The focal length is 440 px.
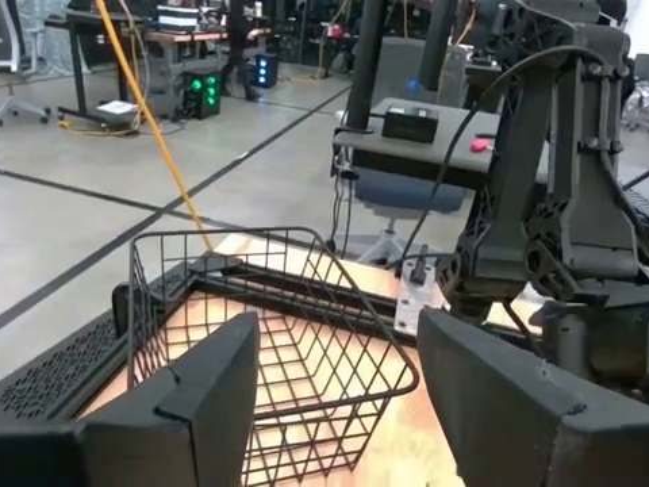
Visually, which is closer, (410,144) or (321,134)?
(410,144)

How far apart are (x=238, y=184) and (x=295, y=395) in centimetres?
278.1

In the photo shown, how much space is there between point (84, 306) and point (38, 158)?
1.902 meters

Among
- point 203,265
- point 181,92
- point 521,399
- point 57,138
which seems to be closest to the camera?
point 521,399

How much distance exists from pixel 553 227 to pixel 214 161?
331.8 cm

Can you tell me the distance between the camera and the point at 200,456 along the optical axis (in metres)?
0.061

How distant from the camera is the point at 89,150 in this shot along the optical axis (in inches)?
130.71

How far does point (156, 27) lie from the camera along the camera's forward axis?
390.2 centimetres

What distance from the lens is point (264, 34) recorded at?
5453mm

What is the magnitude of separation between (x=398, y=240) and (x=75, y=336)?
1727mm

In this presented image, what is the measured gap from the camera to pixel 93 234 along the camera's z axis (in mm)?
2274

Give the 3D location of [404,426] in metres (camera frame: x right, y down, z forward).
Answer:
(0.082, 0.188, 0.450)

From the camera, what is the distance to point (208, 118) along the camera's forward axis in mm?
4487

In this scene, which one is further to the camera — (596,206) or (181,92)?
(181,92)

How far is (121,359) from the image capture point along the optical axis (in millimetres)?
460

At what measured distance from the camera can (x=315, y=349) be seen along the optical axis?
0.533 metres

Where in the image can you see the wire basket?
[271,340]

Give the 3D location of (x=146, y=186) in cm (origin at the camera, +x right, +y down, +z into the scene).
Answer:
(-120.3, -38.8, 289.3)
